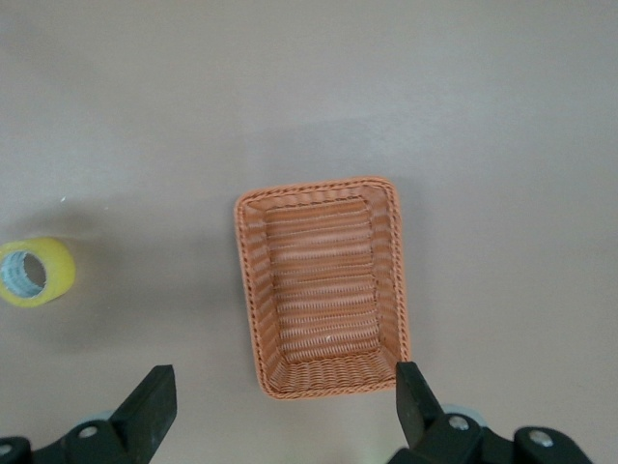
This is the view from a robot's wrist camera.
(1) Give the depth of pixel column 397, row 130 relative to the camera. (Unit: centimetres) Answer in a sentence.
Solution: The camera is separated from pixel column 397, row 130 by 56.5 cm.
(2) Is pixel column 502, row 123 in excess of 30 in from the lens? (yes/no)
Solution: No.
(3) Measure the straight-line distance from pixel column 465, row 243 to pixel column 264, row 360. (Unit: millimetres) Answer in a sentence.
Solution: The real-world distance between pixel column 465, row 243 and pixel column 264, row 360 is approximately 361 mm.
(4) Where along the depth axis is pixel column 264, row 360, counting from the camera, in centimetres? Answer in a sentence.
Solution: Seen from the camera, pixel column 264, row 360 lies at a depth of 56.2 cm.
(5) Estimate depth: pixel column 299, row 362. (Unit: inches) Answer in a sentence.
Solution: The estimated depth of pixel column 299, row 362 from the camera is 24.3 in.
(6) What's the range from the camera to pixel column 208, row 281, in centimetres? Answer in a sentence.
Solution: In this image, the depth of pixel column 208, row 281 is roughly 60.7 cm.
